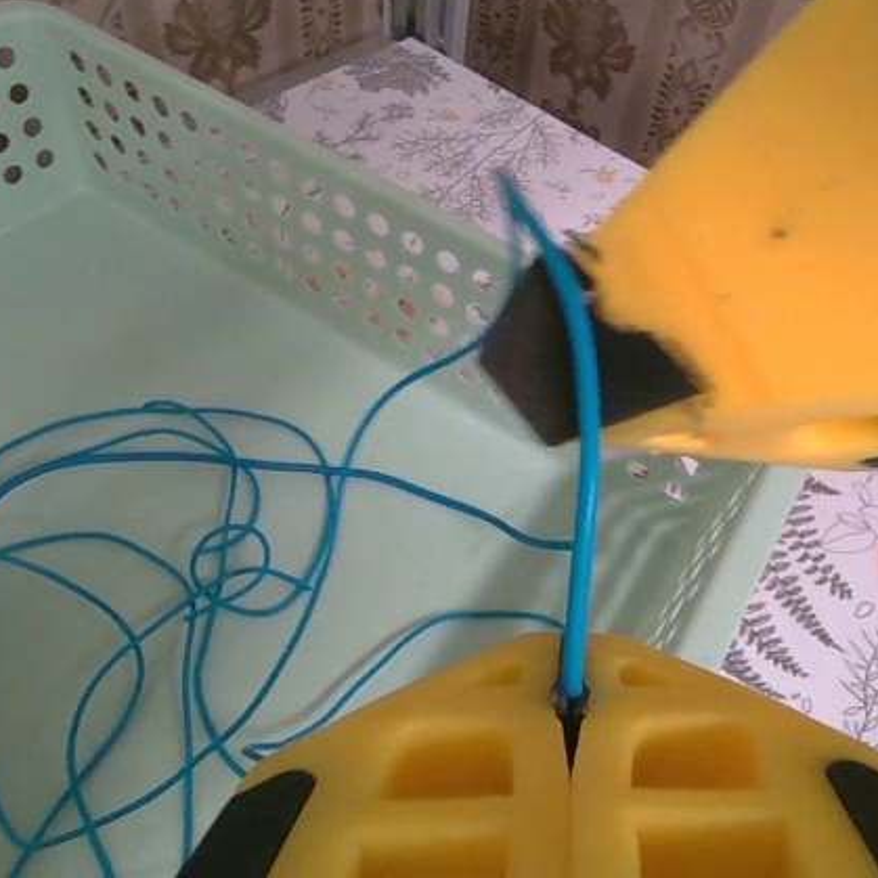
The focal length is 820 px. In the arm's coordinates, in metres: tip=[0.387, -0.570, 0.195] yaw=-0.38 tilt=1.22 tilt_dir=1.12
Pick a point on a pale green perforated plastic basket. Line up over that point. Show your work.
Pale green perforated plastic basket: pixel (101, 237)
Where the gripper would land: below the picture
Gap right in the picture ≈ -0.174 m
Gap up in the picture ≈ 0.243 m
Picture right, in the arm's axes = (cos(yaw), sin(yaw)) = (cos(-0.38), sin(-0.38)) = (0.929, -0.371)
Picture up, in the arm's axes = (-sin(yaw), cos(yaw)) = (0.371, 0.929)
Move = gap right · picture right + gap up · picture up = -0.174 · (0.929, -0.371) + 0.243 · (0.371, 0.929) = (-0.071, 0.290) m
Target = tip + move = (0.387, -0.570) + (-0.071, 0.290) = (0.316, -0.280) m
Distance to move = √((-0.071)² + 0.290²) = 0.299 m
Lined up before the move (within 0.02 m)? 0.299 ≥ 0.02, so no
